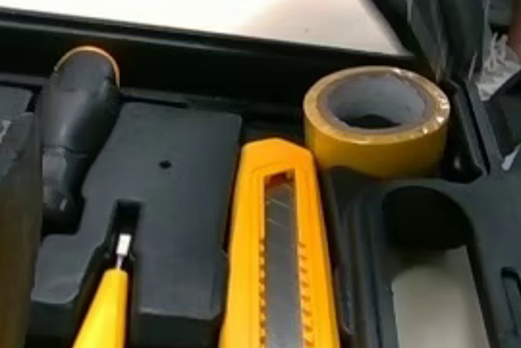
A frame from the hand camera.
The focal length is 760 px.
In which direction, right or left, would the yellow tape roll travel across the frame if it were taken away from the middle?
right
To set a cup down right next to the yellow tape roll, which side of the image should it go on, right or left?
right
